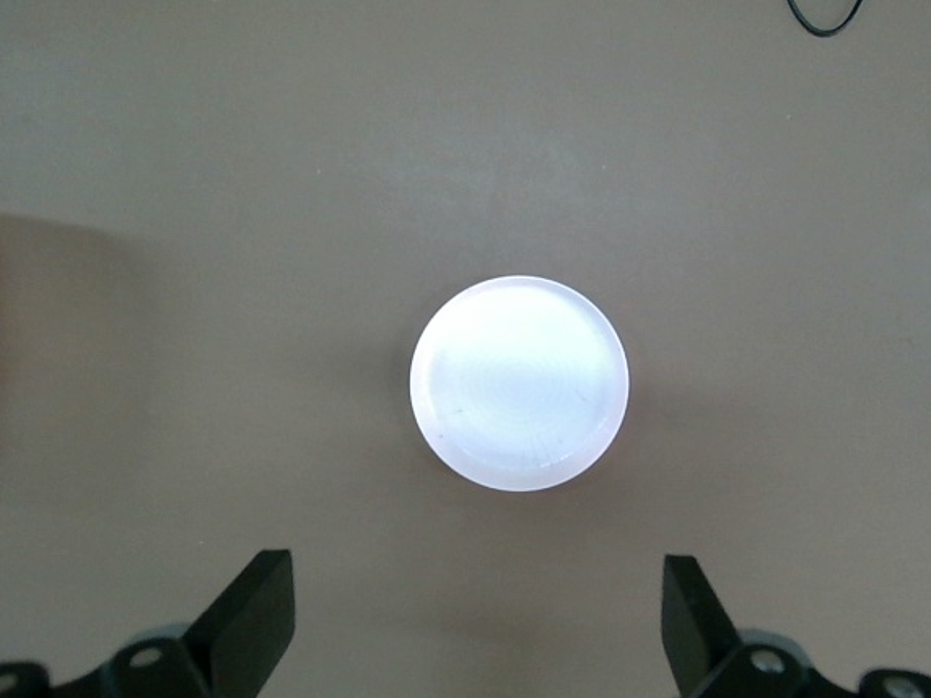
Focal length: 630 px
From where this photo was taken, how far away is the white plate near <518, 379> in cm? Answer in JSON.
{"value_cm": 54.6}

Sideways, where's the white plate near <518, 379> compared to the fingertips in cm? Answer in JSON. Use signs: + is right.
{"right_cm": 0.9}

